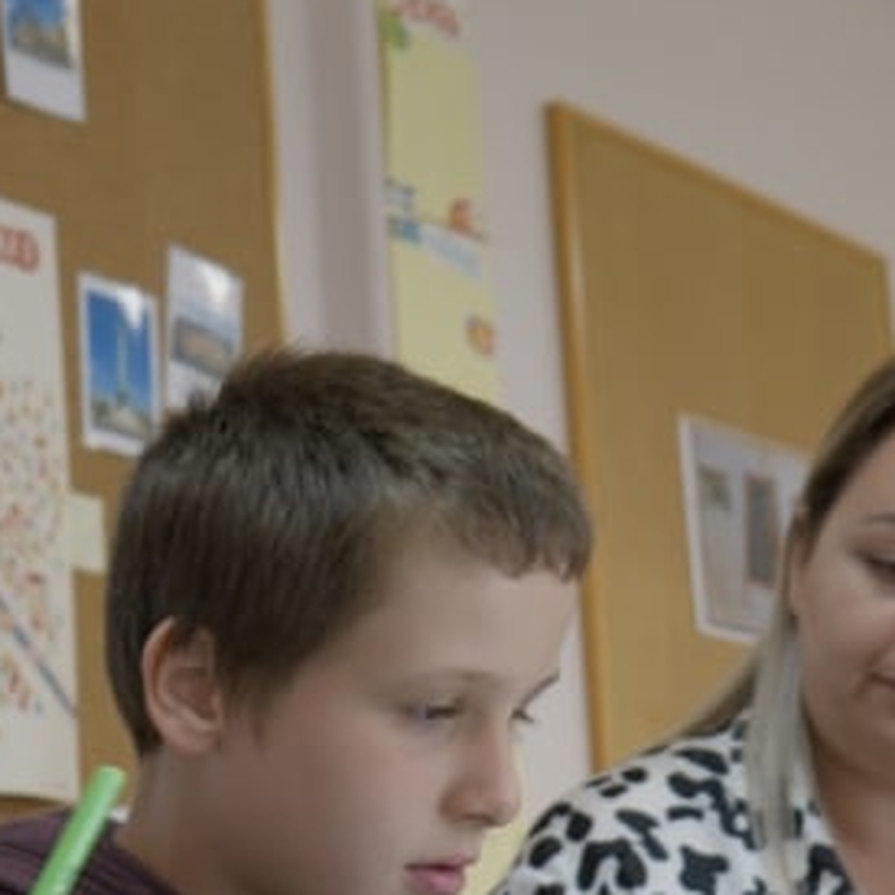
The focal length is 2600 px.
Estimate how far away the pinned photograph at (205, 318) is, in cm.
257.4
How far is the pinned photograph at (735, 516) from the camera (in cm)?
345.1
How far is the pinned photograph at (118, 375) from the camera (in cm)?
247.1
